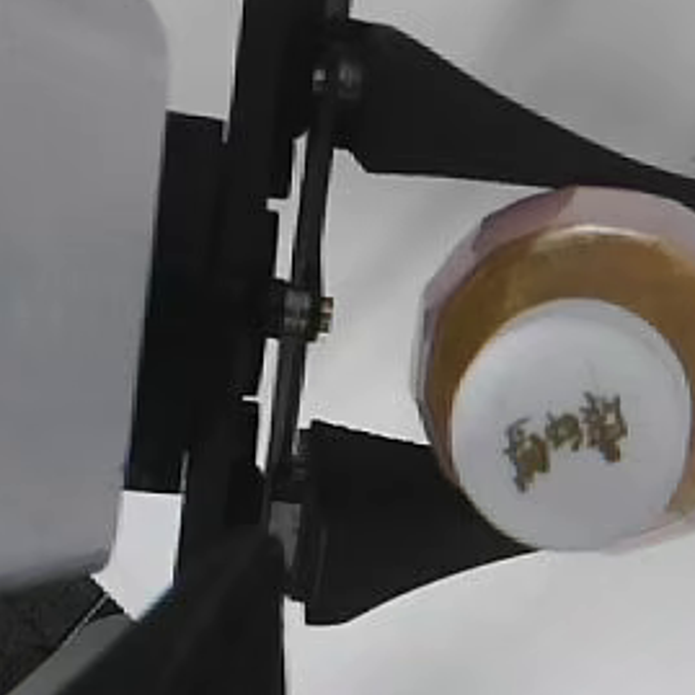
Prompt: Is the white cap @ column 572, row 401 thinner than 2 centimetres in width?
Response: no

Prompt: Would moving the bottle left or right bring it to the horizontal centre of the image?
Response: left

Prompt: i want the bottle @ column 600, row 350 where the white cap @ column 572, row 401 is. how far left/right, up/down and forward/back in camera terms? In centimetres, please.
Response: left 0.4, down 0.7, back 0.1

